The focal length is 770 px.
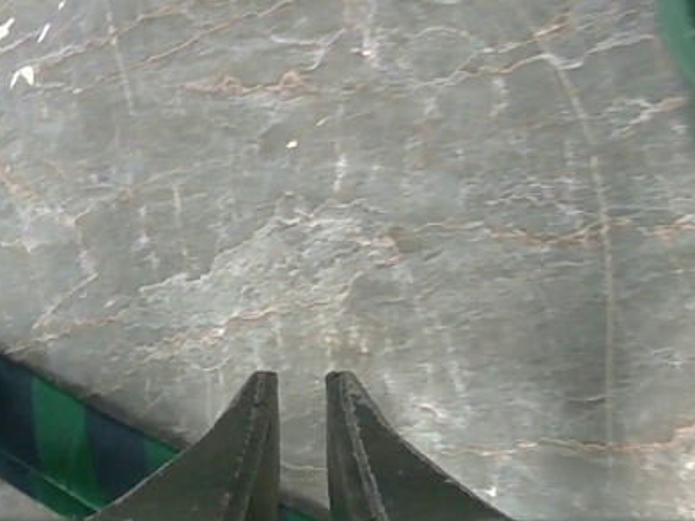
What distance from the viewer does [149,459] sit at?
0.850ft

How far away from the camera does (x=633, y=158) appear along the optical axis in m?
0.224

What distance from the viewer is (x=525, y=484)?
22.5 cm

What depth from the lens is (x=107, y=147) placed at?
287 millimetres

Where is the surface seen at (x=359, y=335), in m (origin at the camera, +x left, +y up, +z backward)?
(-0.004, -0.024, -0.246)

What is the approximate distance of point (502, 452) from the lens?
0.228m

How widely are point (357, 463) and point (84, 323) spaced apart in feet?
0.701

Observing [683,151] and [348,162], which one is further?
[348,162]

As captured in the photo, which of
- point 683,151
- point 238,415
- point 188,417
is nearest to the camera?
point 238,415

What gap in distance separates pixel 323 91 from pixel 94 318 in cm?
11.9

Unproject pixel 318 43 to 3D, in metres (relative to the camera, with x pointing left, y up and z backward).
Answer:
(0.010, 0.073, -0.261)

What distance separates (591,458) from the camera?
0.721ft

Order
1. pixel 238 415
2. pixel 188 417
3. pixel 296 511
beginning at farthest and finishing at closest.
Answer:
pixel 188 417, pixel 296 511, pixel 238 415

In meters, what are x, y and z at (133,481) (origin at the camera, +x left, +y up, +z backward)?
(0.074, -0.077, -0.260)

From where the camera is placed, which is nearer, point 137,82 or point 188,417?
point 188,417

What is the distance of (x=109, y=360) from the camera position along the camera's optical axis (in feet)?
0.914

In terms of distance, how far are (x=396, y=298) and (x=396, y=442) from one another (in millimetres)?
141

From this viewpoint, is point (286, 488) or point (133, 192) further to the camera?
point (133, 192)

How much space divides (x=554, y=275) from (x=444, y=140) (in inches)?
2.12

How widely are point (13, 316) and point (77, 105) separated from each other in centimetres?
8.6

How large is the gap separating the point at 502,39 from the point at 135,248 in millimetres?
145

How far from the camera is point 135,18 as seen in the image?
11.35 inches

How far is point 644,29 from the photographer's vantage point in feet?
0.744
